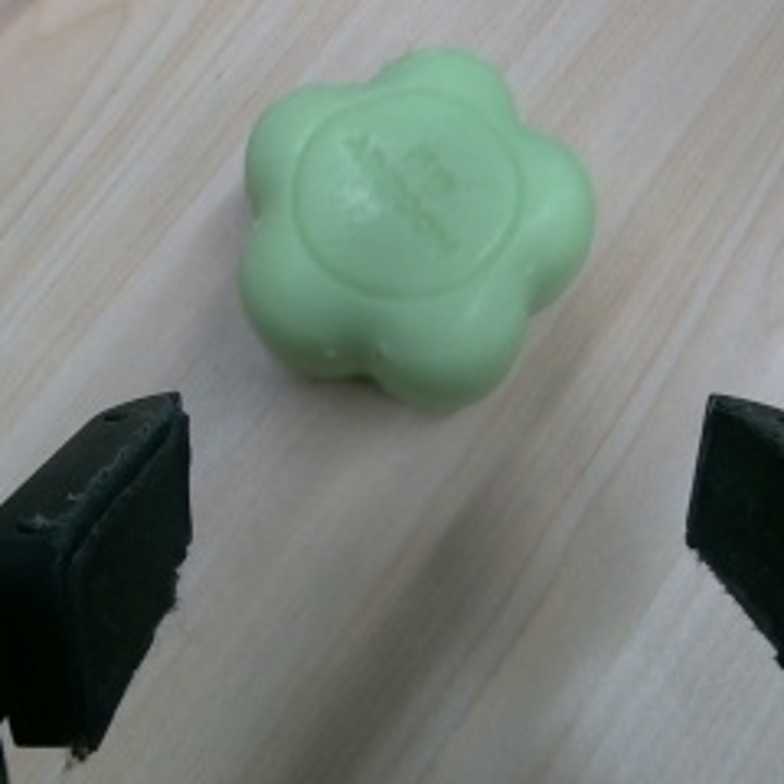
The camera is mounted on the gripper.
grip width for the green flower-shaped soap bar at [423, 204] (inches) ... 2.2
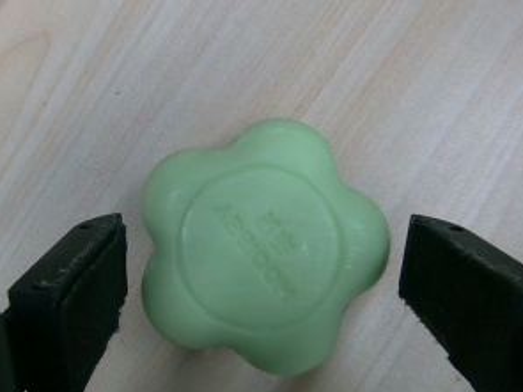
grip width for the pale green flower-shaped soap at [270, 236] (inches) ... 2.2
